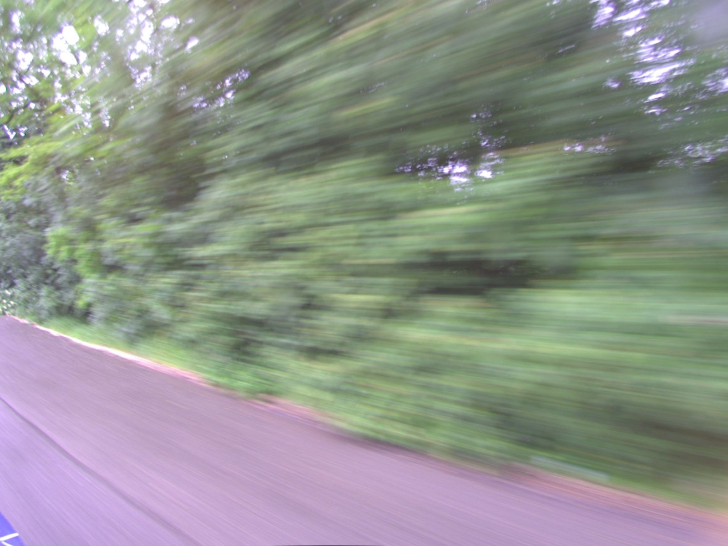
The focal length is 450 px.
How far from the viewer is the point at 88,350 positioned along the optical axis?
960 centimetres

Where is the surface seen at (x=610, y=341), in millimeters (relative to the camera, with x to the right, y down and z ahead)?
(1444, 392, 2778)

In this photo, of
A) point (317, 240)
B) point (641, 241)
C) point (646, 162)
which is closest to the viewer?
point (641, 241)

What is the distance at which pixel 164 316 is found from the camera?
7.62 meters

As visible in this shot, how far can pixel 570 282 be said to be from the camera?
4.44 m

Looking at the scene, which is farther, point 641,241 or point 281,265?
point 281,265

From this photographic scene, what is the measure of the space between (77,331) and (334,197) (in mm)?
10805

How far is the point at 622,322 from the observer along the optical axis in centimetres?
272

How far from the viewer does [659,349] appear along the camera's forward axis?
8.48 feet

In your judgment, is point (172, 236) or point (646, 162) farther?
point (172, 236)

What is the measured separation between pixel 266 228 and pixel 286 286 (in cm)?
64

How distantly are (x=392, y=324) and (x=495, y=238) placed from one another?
1.29 metres

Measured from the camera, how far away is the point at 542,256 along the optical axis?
128 inches

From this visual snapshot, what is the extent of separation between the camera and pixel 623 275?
421 centimetres

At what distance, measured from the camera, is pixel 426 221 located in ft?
11.7

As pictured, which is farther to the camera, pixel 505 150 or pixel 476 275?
pixel 476 275

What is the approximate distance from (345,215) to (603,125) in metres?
2.01

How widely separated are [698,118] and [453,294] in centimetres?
207

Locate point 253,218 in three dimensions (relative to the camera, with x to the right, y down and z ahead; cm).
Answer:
(-116, -55, 469)

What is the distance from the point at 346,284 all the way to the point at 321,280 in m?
0.55

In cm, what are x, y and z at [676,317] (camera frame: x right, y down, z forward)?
(175, 24, 269)

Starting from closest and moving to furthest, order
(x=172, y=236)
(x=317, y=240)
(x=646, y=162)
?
(x=317, y=240) < (x=646, y=162) < (x=172, y=236)

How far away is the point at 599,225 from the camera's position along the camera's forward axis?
3175mm
